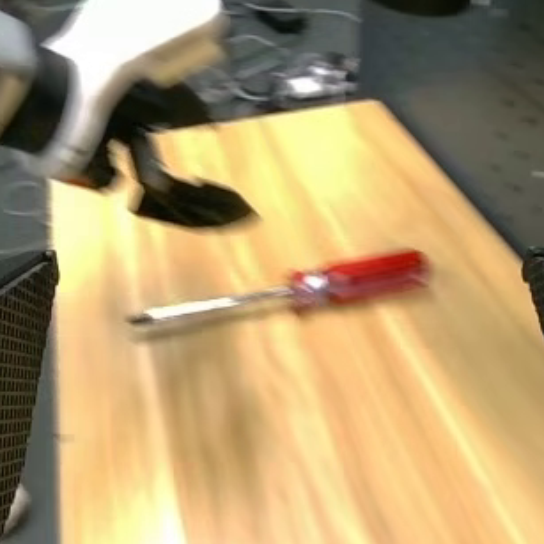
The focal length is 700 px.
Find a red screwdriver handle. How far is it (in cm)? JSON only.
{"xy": [401, 270], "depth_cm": 41.3}
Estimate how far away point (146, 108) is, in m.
0.335
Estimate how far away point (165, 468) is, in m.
0.339
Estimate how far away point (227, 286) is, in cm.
43.0
